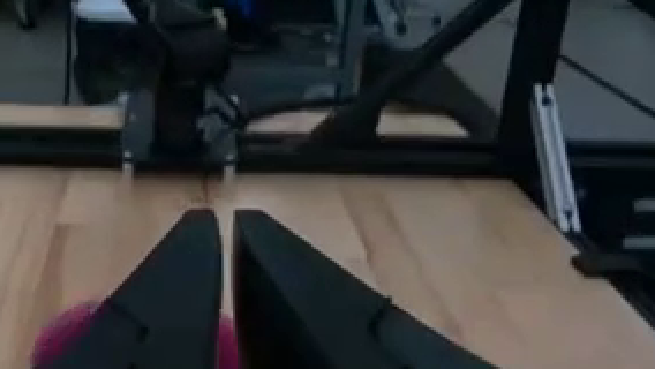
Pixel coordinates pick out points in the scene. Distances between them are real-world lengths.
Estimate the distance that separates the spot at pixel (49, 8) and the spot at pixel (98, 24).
2.44 m
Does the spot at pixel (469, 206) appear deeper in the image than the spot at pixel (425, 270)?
yes
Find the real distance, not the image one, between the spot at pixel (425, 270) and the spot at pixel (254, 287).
0.59 m
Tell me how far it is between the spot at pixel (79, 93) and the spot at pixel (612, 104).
2.42 m
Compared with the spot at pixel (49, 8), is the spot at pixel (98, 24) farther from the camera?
no
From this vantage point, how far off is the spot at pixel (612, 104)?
3.72 m
